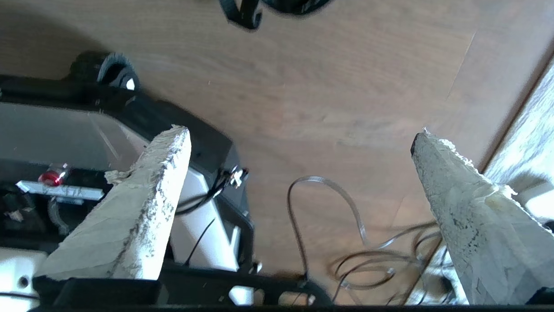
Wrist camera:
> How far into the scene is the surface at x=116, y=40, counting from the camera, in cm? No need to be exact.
It's about 55 cm away.
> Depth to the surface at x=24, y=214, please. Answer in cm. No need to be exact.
Somewhere near 52 cm.
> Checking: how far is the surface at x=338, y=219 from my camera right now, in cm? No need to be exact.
Somewhere near 80 cm.
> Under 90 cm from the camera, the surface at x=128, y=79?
Yes.
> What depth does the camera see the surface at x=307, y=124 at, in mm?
It's roughly 633 mm from the lens.
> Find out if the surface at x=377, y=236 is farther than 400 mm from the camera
Yes.
